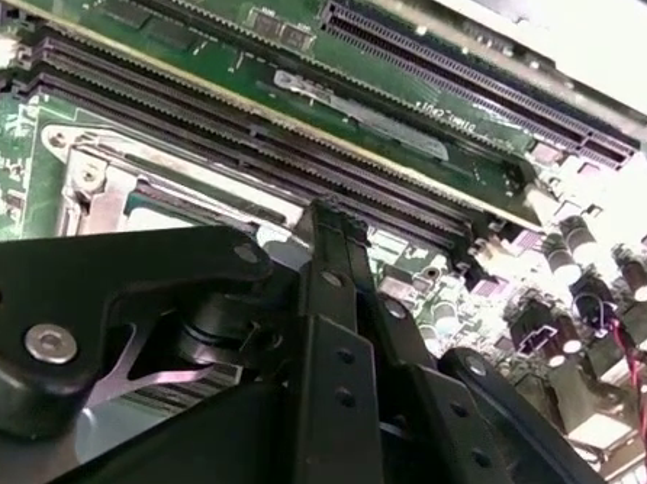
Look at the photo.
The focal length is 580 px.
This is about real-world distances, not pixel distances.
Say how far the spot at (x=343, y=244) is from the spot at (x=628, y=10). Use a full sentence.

A straight line from the spot at (x=343, y=244) to the spot at (x=628, y=10) would be 7.7 centimeters long.

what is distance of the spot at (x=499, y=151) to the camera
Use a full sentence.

The spot at (x=499, y=151) appears at a camera distance of 16.6 centimeters.

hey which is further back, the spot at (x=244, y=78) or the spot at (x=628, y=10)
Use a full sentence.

Ranking the spot at (x=244, y=78) and the spot at (x=628, y=10) by depth, the farther comes out as the spot at (x=244, y=78).

